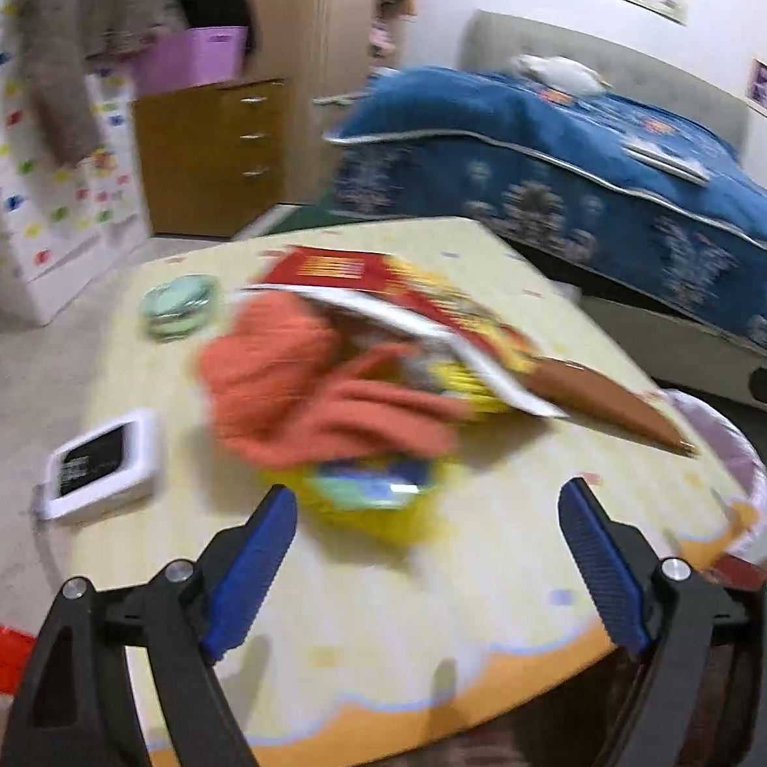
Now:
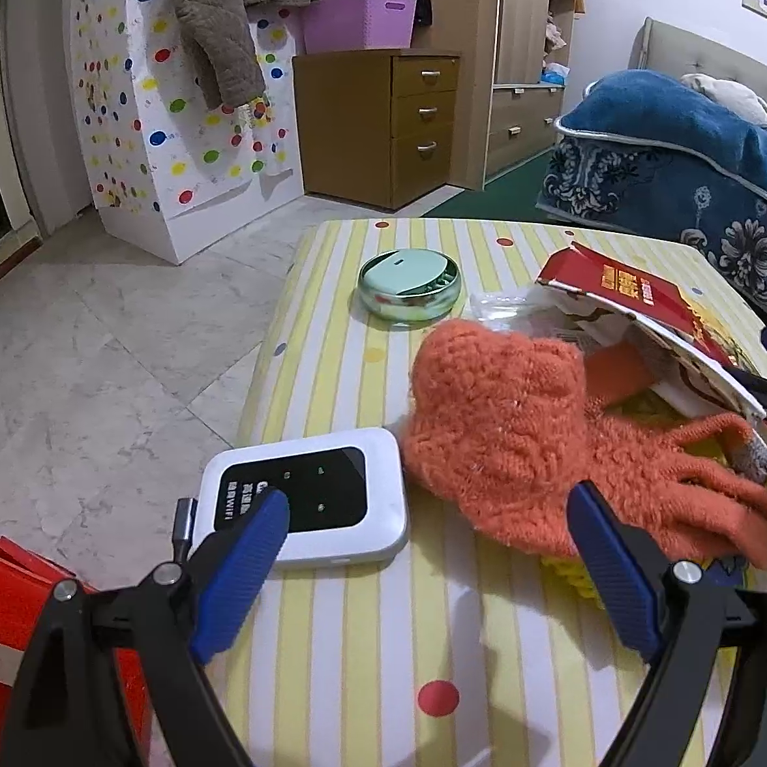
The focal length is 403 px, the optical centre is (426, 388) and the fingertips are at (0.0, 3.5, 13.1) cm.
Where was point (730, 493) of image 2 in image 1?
[383, 400]
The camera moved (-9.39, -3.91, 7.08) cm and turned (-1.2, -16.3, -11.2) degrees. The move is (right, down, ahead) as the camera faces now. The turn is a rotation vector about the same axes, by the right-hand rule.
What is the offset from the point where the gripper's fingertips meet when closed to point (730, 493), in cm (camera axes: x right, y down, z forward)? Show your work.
Same point in image 1: (383, 400)
Lens distortion: too large to triangulate
Estimated depth ≈ 11.6 cm
Right of the camera ≈ 11.4 cm
Down from the camera ≈ 4.0 cm
Offset = (right, down, depth) − fingertips = (11.4, 4.0, 11.6) − (0.0, 3.5, 13.1) = (11.4, 0.5, -1.5) cm
Would closing now pinch that exact spot? no
